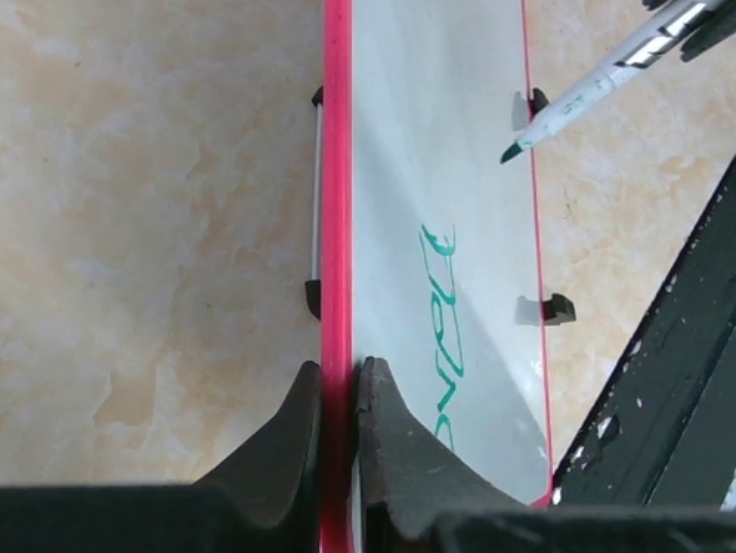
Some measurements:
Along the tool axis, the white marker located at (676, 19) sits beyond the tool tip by 8 centimeters.
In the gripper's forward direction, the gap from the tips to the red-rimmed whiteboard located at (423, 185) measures 8 centimeters.
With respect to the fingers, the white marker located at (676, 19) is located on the right.
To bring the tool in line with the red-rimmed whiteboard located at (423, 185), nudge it right.
